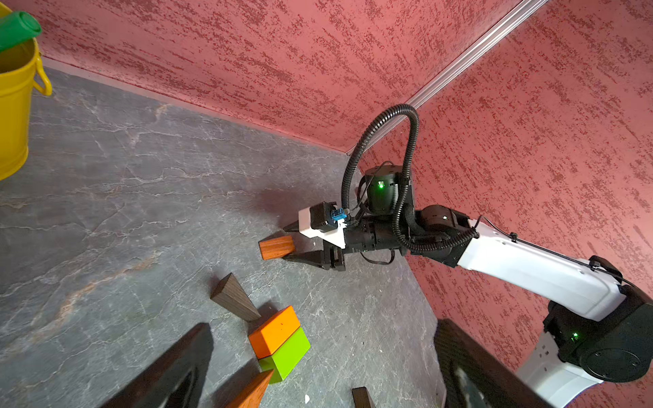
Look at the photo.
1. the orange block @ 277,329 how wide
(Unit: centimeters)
3.4 centimeters.
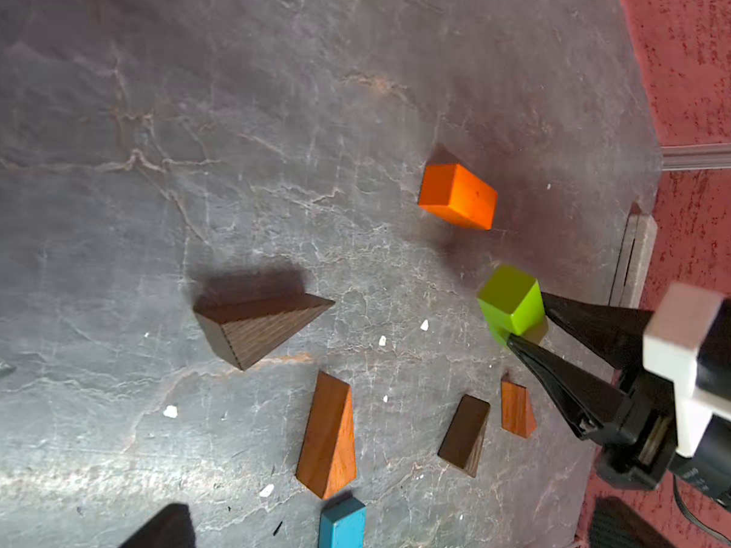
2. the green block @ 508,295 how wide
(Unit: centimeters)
3.9 centimeters.
